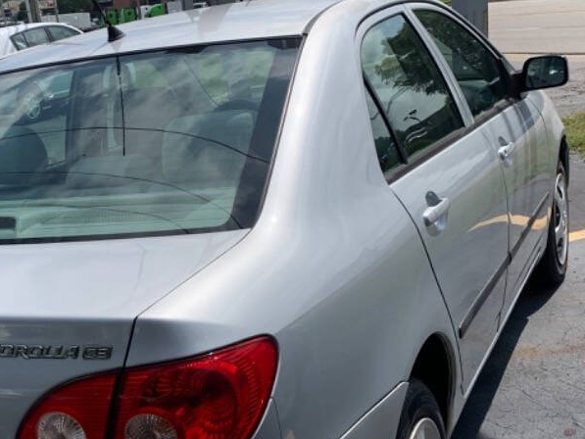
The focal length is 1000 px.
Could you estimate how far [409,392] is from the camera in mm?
2649

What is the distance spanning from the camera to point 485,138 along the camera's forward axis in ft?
12.9

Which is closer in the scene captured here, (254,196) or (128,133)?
(254,196)

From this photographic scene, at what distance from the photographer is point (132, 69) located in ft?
10.5

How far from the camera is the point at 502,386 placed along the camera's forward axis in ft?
14.6

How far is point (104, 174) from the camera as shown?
2.76m

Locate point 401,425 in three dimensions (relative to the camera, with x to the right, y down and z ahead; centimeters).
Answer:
(27, 52, 254)

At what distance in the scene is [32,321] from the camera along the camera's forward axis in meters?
1.92

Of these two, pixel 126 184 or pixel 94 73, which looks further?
pixel 94 73

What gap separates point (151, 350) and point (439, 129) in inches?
74.6

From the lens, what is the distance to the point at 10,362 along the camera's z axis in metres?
1.92

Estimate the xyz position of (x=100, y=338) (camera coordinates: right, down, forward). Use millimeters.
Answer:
(-367, 227, 1887)

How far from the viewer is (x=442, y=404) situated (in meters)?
3.12

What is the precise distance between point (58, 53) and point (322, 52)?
3.47ft

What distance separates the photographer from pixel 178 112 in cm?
293

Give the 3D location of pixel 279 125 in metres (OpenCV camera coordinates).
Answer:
(-0.04, -0.24, 2.64)

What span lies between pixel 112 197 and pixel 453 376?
120 cm

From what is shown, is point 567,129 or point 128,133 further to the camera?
point 567,129

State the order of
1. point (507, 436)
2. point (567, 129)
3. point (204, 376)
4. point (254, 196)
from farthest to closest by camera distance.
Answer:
point (567, 129) > point (507, 436) > point (254, 196) > point (204, 376)

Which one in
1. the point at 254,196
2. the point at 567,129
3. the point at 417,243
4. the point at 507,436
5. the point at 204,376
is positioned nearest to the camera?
the point at 204,376

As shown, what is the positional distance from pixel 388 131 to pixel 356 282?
79 cm

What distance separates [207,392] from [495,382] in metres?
2.83

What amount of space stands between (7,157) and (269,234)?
3.71 ft
